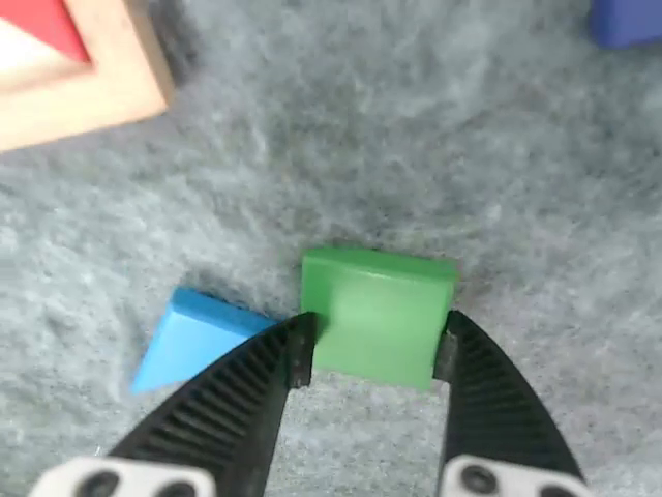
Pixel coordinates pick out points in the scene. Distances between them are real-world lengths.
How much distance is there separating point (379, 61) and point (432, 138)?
0.02 metres

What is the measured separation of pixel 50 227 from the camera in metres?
0.11

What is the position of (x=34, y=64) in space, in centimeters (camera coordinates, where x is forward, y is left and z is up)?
(8.2, 5.4, 3.3)

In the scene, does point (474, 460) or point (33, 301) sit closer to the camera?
point (474, 460)

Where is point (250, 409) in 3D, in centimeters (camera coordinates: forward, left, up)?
(9.0, 1.8, -3.1)

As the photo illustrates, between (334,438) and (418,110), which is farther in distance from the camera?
(334,438)

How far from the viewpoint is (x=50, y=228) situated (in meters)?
0.11

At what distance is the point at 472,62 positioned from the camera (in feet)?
0.29

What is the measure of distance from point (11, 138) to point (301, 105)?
54 mm

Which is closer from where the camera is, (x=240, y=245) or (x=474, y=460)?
(x=474, y=460)

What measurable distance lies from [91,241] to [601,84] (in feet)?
0.38

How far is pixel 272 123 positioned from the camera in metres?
0.10

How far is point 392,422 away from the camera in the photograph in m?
0.15

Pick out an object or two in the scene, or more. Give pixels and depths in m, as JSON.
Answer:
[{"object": "light blue triangle", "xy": [191, 347], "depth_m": 0.118}]

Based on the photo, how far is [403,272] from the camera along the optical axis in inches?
4.14

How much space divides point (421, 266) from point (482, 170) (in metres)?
0.03

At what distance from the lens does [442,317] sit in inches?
4.19

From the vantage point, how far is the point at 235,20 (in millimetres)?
85
